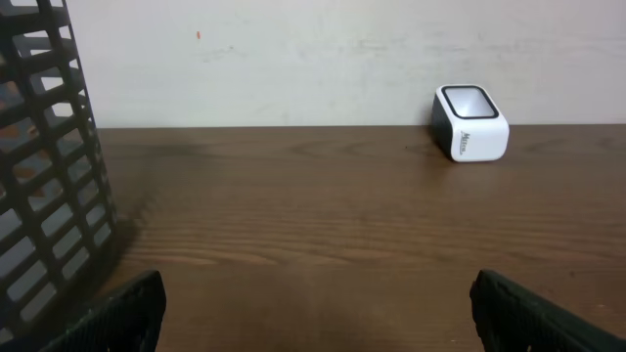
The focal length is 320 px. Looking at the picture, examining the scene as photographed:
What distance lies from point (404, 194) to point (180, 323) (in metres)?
0.30

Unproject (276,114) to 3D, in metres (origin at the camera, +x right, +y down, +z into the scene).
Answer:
(-0.070, -0.113, 0.581)

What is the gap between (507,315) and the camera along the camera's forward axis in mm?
79

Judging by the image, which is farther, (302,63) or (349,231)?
(302,63)

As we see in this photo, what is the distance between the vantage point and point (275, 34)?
511mm

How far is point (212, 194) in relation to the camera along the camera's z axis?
414 millimetres

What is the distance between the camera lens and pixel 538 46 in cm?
52.9

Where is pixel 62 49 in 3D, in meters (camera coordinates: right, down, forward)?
(-0.176, -0.089, 0.219)

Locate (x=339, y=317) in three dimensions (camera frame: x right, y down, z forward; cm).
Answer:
(2.1, 11.8, 26.6)

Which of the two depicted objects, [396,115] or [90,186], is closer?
[90,186]

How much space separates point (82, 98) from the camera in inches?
9.55

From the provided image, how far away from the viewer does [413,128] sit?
603 mm

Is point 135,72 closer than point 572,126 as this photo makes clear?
Yes

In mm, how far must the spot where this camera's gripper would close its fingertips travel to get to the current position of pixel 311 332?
183

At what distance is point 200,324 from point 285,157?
0.29 meters

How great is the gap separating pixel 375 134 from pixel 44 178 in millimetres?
475

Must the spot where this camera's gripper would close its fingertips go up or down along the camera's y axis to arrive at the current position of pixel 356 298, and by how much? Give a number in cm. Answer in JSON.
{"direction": "down", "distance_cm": 7.5}

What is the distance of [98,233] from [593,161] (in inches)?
26.64

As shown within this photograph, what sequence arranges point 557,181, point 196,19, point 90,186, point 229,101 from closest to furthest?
point 90,186 → point 557,181 → point 196,19 → point 229,101

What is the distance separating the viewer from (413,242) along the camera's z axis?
34.4 centimetres

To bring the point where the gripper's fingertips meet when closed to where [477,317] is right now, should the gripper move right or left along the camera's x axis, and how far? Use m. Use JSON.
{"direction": "right", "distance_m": 0.049}

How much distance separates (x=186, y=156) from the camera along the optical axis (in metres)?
0.50

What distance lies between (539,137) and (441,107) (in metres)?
0.23

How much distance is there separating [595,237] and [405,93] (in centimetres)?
33.9

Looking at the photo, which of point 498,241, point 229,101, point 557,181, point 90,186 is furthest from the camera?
point 229,101

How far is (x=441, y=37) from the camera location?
1.698 feet

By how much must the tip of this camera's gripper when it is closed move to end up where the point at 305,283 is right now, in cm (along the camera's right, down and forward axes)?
(-0.8, 6.6, 20.1)
